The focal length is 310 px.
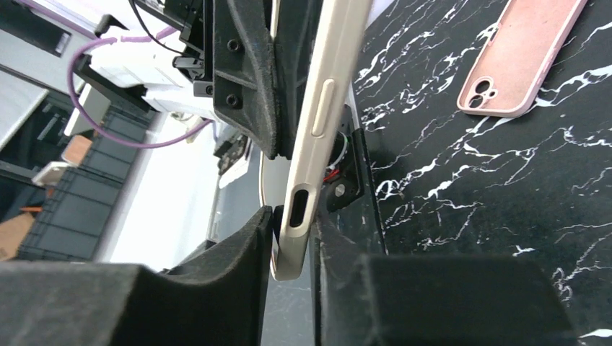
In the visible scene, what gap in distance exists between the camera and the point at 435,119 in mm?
382

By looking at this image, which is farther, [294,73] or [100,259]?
[100,259]

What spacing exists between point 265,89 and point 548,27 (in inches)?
13.04

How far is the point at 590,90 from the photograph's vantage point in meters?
0.260

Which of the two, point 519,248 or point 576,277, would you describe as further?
point 519,248

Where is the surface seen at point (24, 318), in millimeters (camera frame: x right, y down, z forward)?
(-28, 14, 30)

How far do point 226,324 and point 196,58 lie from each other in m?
0.290

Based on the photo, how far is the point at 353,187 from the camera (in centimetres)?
45.0

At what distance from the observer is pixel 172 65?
0.326m

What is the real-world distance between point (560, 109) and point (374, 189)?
21.3 cm

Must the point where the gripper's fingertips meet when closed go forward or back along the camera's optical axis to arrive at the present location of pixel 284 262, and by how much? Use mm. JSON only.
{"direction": "back", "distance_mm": 22}

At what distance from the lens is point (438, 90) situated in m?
0.398

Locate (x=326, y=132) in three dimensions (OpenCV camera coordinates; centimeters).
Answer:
(0.6, -1.3, 9.2)

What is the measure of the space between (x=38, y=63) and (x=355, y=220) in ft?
11.027

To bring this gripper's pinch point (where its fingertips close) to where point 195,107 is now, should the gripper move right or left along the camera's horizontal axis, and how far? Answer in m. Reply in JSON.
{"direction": "left", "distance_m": 0.154}

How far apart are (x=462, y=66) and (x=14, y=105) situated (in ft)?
11.005

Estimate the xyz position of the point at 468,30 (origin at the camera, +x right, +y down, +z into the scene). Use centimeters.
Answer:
(20.7, -18.7, 39.7)

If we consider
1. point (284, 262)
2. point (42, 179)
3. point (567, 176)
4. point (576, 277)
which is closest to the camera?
point (284, 262)

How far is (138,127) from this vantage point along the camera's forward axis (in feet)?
7.807

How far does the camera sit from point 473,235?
29.0 centimetres

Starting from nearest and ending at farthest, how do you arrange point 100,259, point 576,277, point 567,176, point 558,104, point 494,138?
point 576,277
point 567,176
point 558,104
point 494,138
point 100,259

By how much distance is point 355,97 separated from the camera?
54.7cm

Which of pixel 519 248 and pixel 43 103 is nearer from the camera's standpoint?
pixel 519 248

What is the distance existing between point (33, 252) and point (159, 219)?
0.747 metres

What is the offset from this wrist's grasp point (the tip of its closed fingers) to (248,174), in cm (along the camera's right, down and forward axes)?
(-14.2, -2.1, 66.2)

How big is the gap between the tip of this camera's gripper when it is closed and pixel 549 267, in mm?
217

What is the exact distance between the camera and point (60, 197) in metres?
1.938
